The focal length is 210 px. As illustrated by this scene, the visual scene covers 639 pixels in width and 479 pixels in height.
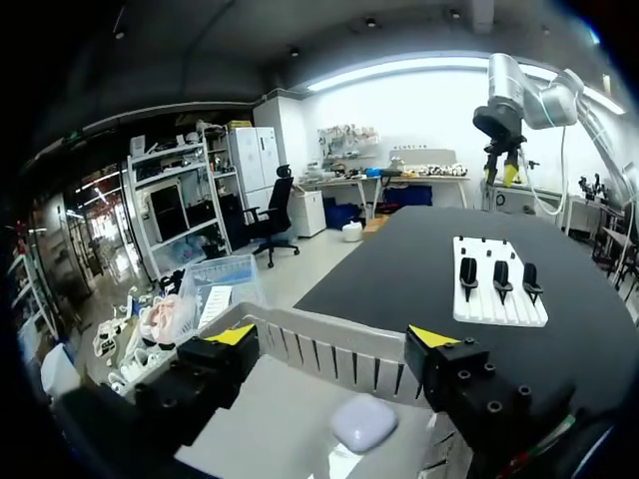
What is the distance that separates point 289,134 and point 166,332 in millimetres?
3757

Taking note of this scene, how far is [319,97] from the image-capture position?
323.8 centimetres

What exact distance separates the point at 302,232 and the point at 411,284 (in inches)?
109.49

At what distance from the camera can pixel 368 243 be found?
533 mm

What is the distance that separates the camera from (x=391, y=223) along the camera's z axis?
26.41 inches

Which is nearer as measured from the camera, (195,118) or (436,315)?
(436,315)

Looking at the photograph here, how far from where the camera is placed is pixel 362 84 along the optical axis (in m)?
2.742

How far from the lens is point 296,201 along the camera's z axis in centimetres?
285.1

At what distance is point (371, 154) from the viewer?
10.433ft

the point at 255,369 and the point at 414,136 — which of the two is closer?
the point at 255,369

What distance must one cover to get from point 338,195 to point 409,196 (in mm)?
1252

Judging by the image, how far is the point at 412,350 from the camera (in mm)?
93

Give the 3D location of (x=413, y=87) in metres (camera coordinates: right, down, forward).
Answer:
(1.235, -2.551, 2.366)

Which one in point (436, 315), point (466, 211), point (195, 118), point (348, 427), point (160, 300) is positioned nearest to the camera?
point (348, 427)

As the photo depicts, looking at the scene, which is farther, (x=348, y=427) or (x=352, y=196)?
(x=352, y=196)

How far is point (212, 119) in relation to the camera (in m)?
2.813

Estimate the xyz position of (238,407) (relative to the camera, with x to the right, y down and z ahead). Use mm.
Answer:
(-103, 168, 162)

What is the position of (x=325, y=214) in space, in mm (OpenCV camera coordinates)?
(-131, -583, 3277)

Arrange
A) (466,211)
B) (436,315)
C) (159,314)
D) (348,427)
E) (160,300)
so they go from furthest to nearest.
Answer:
(466,211) → (160,300) → (159,314) → (436,315) → (348,427)

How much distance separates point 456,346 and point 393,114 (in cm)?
357.3

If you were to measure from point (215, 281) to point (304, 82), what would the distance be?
3.752 meters

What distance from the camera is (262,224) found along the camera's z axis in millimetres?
2403

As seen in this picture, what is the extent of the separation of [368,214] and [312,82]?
2529mm
